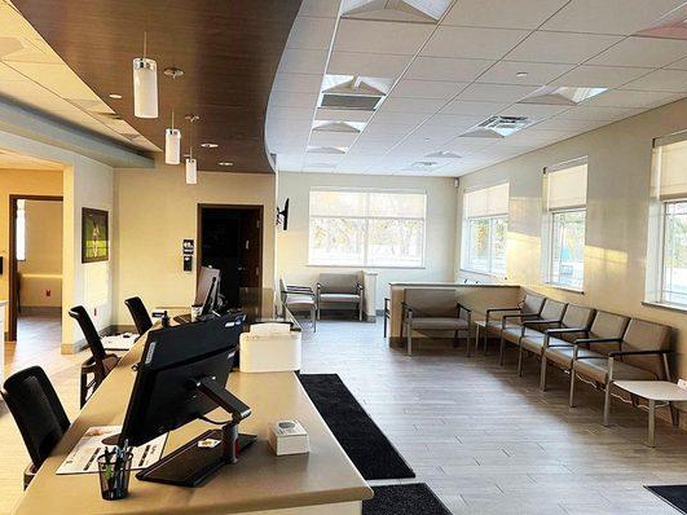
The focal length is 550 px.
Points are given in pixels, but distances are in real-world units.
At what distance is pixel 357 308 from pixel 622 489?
7826mm

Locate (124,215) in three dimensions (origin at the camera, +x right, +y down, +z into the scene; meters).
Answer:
(-3.48, -0.67, 8.76)

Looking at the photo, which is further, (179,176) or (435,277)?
(435,277)

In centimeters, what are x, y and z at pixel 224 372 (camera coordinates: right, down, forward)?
(-44, 42, 203)

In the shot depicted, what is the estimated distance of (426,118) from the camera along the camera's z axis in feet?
20.3

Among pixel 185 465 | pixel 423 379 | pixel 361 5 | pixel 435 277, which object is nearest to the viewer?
pixel 185 465

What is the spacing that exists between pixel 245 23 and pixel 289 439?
1964 mm

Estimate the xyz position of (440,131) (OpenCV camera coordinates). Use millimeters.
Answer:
(1212, -1575, 6863)

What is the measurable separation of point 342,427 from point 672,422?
9.97 feet

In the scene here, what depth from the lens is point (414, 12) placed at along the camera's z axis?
3372 mm

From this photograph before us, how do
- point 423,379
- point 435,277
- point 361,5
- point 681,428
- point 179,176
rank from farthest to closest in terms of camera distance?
1. point 435,277
2. point 179,176
3. point 423,379
4. point 681,428
5. point 361,5

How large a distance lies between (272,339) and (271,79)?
1.73 meters

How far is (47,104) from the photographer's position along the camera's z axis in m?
5.47

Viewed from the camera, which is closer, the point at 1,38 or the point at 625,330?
the point at 1,38

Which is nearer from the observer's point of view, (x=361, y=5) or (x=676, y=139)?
(x=361, y=5)

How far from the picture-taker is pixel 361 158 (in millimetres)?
9343

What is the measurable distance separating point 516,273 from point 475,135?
2582 millimetres

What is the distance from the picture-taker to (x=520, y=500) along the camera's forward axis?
3428mm

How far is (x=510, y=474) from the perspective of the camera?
12.5 feet

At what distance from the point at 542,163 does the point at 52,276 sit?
30.5 feet

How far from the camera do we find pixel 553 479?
3749 mm

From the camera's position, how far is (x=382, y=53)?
4081mm

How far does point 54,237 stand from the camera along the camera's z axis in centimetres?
1099
